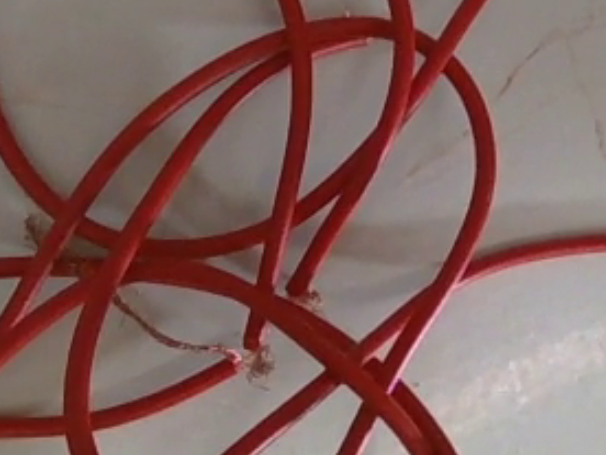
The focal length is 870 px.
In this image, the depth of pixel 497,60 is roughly 5.8 in.
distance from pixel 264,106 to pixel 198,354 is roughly 1.7 in
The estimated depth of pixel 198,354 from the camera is 5.7 in.
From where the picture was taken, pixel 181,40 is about 5.4 in away.
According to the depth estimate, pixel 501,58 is 5.8 in from the camera.
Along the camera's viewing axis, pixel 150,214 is 5.2 in out.
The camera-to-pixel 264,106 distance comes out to 5.5 in.
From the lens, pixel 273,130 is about 5.6 in away.
